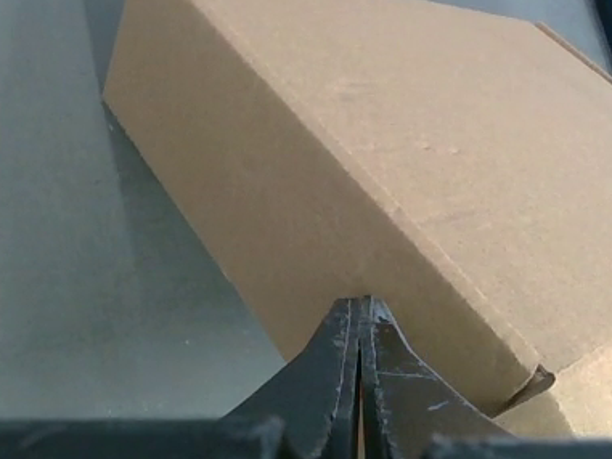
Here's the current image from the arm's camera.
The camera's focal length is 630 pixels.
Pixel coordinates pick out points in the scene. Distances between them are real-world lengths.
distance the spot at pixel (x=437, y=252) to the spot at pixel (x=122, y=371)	14.2 cm.
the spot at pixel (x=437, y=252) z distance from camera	13.8 cm.
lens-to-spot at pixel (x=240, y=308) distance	27.0 cm.
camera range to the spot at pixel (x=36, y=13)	23.0 cm.
